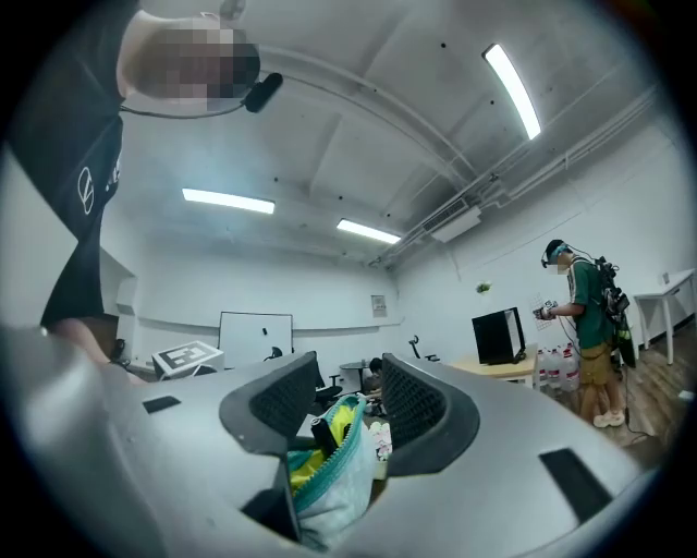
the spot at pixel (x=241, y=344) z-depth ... 2.318m
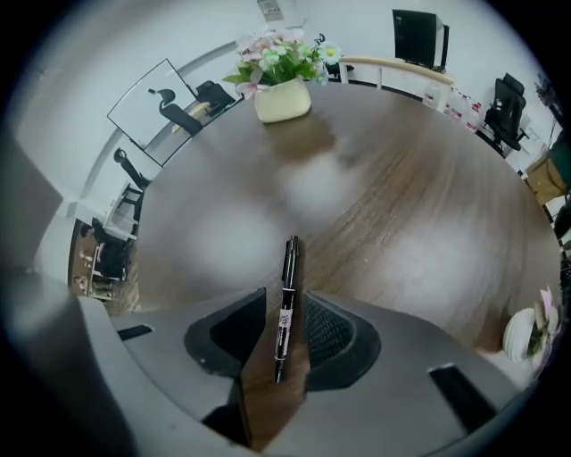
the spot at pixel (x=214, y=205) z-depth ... 0.208m
